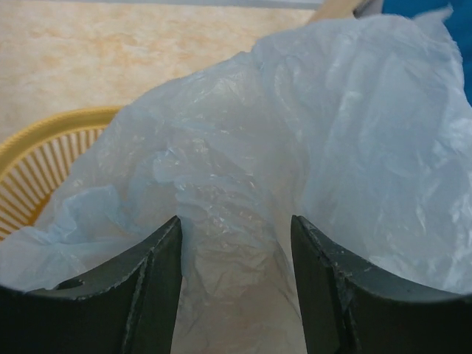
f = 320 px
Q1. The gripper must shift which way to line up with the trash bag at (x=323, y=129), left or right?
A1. right

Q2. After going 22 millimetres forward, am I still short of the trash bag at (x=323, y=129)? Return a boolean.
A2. true

